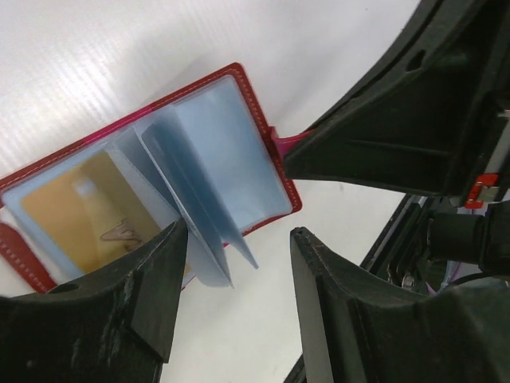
If the image were cropped to keep only x >= width / 2, would the part of the red cover at (14, 250) be cut out? Answer: Yes
If I poke the red cover at (14, 250) on its right side, will it slide toward the centre of the photo? Answer: No
